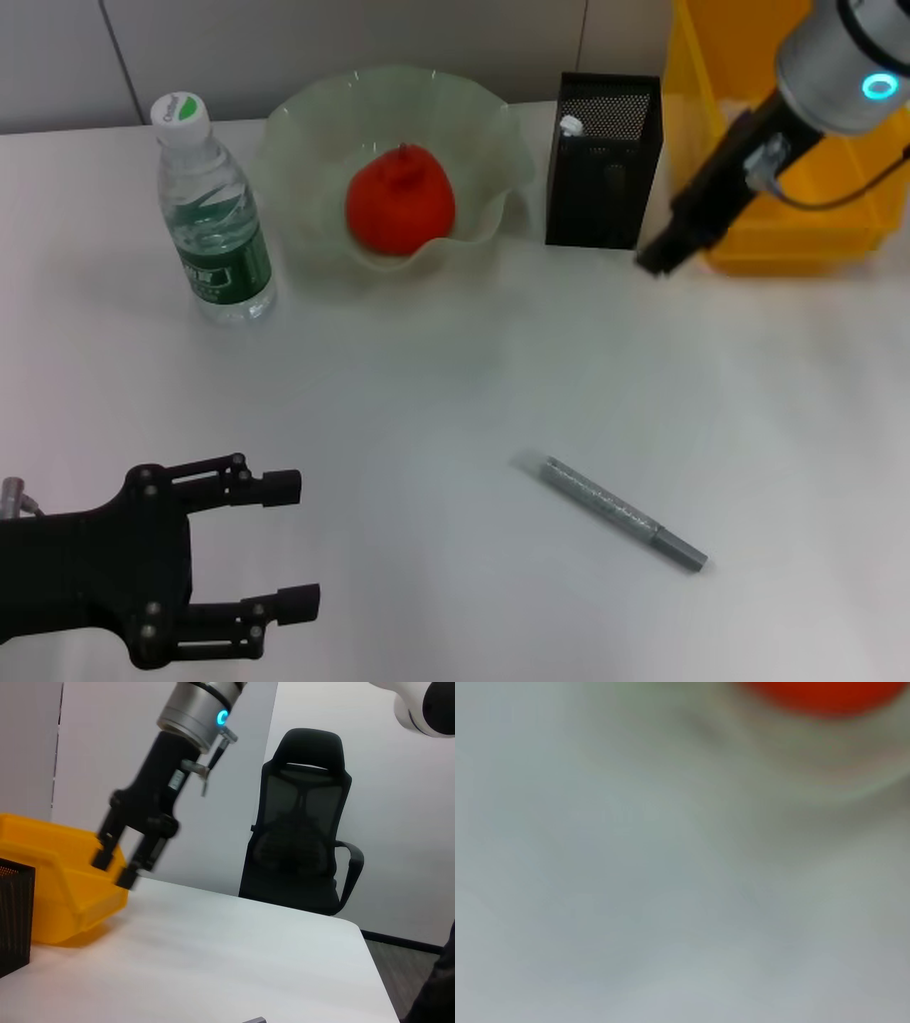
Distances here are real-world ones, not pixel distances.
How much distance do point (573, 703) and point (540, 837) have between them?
0.171 feet

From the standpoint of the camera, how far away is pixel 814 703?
342 millimetres

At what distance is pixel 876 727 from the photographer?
1.167 ft

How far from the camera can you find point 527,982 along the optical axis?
32.0 centimetres

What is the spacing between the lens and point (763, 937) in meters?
0.329

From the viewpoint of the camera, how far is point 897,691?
0.350m

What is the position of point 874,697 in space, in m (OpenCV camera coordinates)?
(0.068, -0.054, 0.343)

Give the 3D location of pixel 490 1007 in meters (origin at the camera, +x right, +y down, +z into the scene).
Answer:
(-0.061, 0.049, 0.317)

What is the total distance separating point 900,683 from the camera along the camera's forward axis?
34.6 cm

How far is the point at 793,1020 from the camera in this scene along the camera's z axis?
321 millimetres

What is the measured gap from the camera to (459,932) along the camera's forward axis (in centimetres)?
32.4

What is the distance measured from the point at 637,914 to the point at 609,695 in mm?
82

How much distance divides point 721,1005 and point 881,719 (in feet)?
0.394

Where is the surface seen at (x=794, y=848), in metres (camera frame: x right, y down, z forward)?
(0.039, -0.001, 0.340)

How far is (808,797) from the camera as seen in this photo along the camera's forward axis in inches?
13.64

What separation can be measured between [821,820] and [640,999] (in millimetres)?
88

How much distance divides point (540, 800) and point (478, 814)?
2.1cm

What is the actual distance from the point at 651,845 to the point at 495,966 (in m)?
0.065
